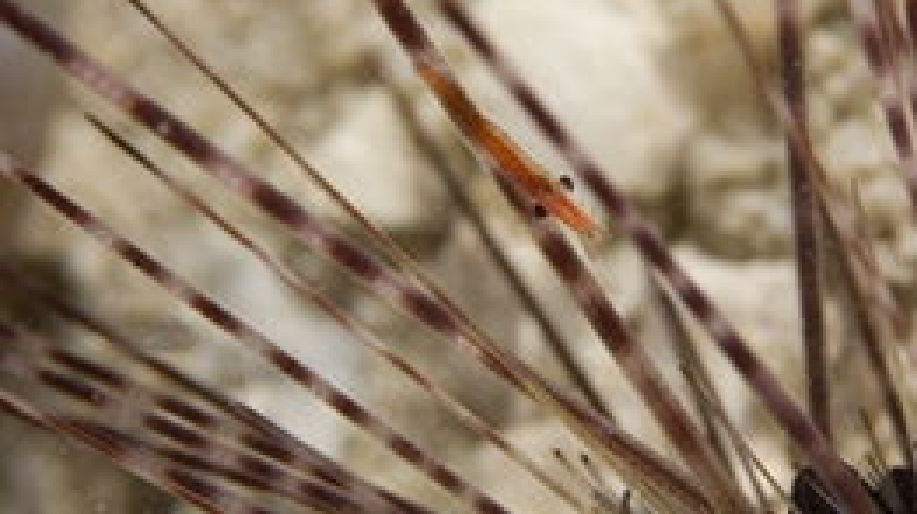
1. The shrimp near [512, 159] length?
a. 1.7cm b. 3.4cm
a.
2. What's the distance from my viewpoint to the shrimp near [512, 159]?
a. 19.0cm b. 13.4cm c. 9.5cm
b.
